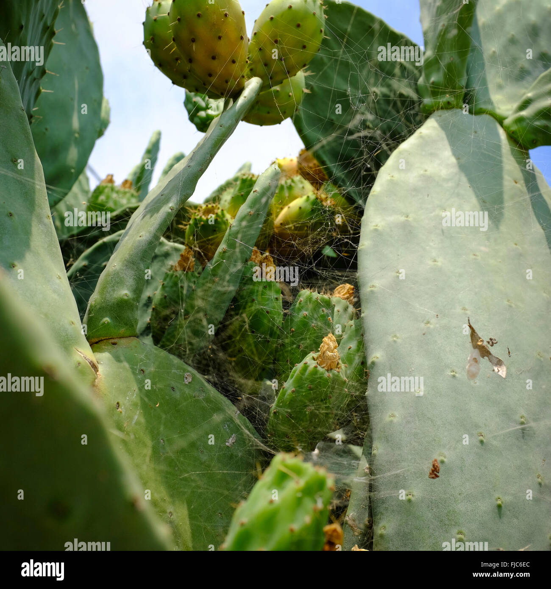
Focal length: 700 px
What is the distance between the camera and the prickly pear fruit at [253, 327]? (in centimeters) The depth is 44.6 cm.
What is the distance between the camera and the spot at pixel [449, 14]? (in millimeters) Looks like 507 mm.
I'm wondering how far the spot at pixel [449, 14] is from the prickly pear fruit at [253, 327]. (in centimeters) Close to 27.0 cm.
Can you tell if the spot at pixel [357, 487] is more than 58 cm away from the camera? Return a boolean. False
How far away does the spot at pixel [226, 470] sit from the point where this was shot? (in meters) About 0.397 m from the camera.
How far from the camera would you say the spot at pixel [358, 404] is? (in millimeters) Close to 423 mm.
